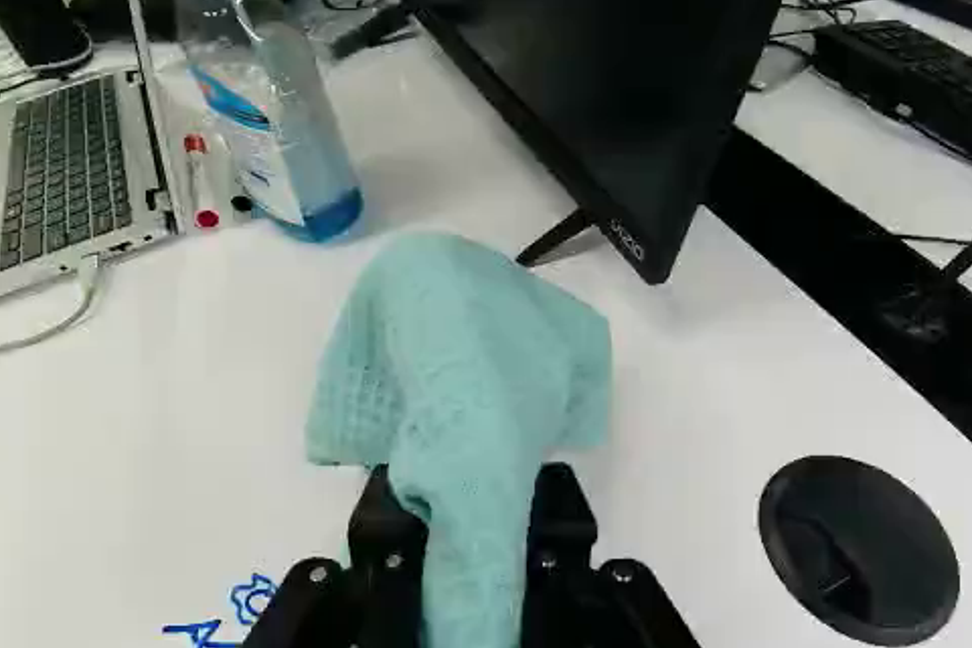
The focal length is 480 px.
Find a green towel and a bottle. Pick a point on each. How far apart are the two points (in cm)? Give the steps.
Green towel: at (466, 369), depth ≈ 12.6 cm
Bottle: at (254, 65), depth ≈ 27.9 cm
Offset in the image plane ≈ 21.5 cm
Depth offset = 27.9 - 12.6 = 15.3 cm
Total distance = √(offset in the image plane² + depth offset²) = √(21.5² + 15.3²) = 26.4 cm
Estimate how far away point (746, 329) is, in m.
0.307
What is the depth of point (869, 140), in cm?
39.1
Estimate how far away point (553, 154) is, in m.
0.326
